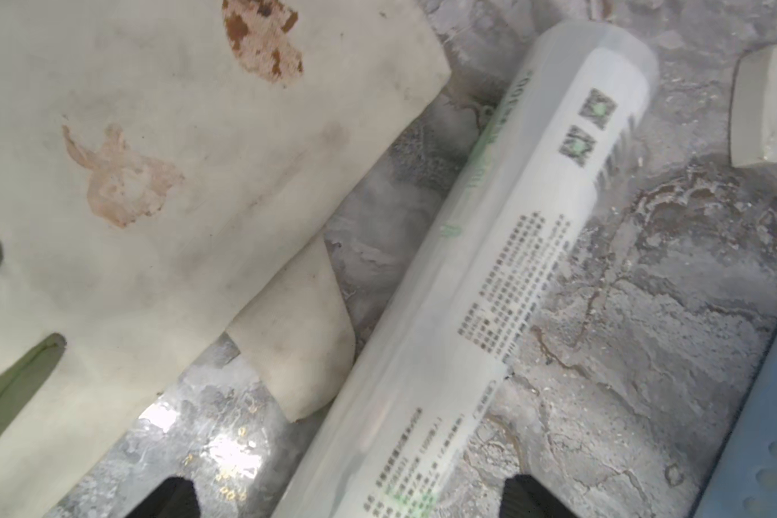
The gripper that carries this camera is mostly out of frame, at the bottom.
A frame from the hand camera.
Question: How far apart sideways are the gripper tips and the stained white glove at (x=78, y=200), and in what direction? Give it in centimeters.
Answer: 9.4cm left or so.

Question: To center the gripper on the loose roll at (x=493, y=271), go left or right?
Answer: Looks like right.

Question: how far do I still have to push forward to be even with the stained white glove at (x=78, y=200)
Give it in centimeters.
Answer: Approx. 6.8cm.

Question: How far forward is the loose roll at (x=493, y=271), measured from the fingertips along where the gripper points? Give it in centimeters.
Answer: 5.2cm.

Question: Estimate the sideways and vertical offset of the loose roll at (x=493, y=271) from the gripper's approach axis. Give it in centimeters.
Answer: You'd move 4.7cm right and 3.6cm up.

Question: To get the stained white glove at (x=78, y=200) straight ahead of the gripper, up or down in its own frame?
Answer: Move the gripper up.

